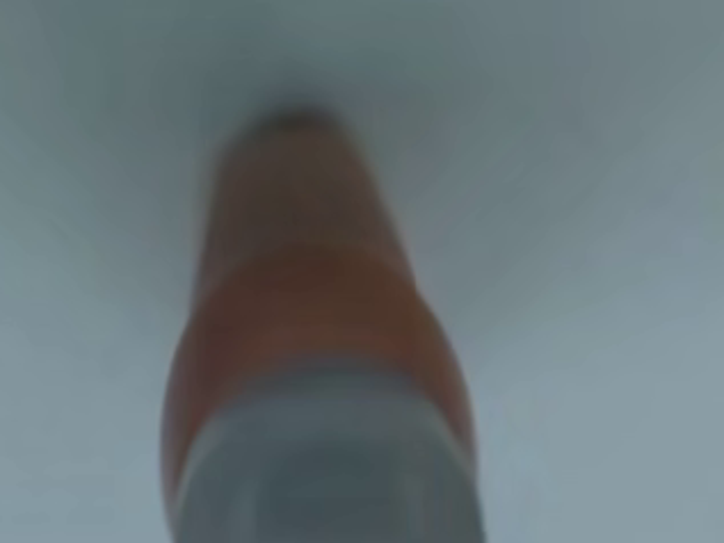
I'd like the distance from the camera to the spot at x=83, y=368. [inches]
about 8.5 inches
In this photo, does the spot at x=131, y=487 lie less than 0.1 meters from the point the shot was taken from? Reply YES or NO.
NO
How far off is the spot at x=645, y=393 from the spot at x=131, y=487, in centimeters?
about 8.3 centimeters
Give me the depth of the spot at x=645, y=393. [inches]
about 8.9 inches
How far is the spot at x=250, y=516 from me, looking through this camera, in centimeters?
about 11.6 centimeters
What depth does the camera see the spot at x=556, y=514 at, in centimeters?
about 22.9 centimeters
